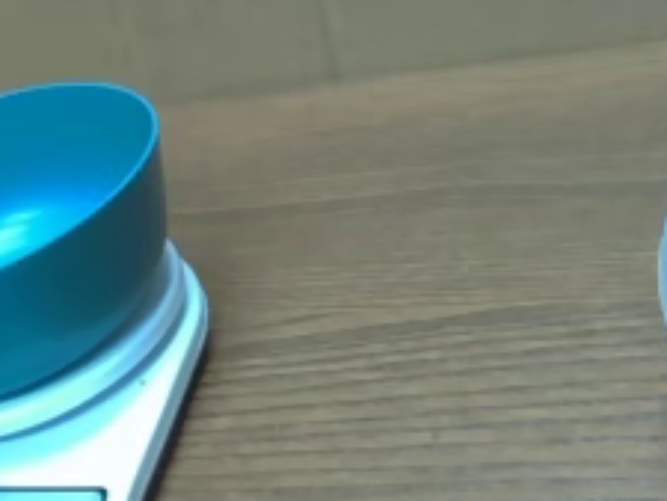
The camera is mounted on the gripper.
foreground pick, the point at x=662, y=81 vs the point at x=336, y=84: point at x=662, y=81
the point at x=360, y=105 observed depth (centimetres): 60.2
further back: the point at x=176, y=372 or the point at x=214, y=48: point at x=214, y=48
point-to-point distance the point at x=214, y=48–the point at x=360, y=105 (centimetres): 11.6
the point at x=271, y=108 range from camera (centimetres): 62.9
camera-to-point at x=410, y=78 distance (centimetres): 62.1
